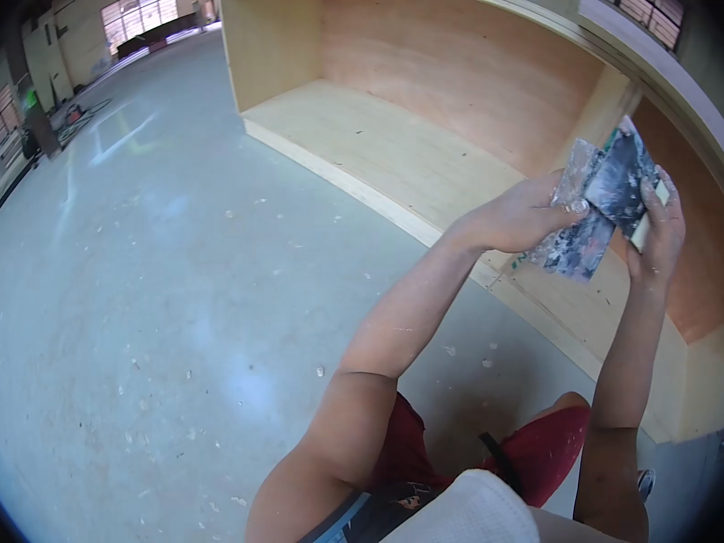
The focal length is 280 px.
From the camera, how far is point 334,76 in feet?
4.358

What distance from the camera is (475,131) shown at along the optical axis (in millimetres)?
1071

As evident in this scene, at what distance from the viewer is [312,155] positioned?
1.054 metres

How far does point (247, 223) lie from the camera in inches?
36.16

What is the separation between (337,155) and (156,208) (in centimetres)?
81.0

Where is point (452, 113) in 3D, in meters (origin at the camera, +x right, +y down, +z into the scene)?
(0.419, -0.726, 1.083)

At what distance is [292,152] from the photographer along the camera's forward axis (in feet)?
3.625

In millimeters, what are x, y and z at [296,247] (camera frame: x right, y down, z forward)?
(-199, -72, 835)

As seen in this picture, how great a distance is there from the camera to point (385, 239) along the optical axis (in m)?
0.834

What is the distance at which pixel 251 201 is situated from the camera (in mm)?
995

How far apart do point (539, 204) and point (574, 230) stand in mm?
62

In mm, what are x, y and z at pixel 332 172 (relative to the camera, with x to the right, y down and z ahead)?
(-113, -381, 1021)

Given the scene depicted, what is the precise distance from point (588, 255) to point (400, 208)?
70.9cm

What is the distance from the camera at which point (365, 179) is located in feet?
3.123

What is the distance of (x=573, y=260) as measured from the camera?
231mm
